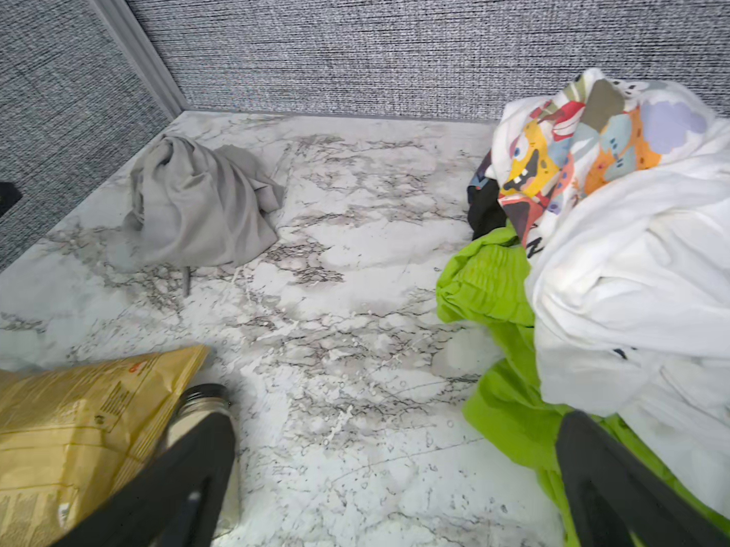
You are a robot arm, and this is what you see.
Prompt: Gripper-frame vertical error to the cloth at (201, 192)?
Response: 5.6 centimetres down

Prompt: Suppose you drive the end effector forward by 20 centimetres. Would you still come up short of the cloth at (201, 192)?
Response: yes

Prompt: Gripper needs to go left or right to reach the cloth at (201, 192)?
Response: left

